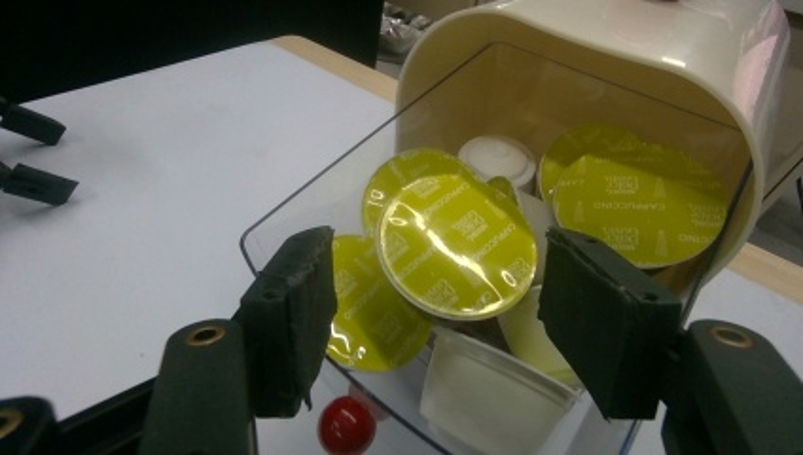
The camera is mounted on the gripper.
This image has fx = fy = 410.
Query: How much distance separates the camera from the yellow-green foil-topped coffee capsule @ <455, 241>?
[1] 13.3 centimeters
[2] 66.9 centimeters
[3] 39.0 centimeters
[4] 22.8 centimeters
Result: 1
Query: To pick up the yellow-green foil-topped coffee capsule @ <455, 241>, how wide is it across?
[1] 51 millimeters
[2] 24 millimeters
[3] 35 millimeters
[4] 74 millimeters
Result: 1
